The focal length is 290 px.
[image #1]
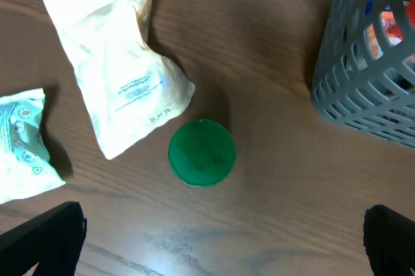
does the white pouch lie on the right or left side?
Left.

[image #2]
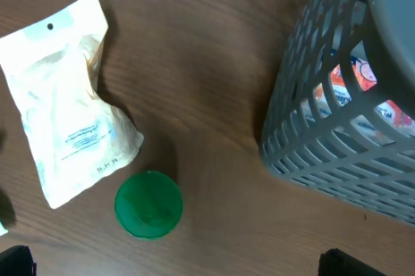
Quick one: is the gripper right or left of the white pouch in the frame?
Right.

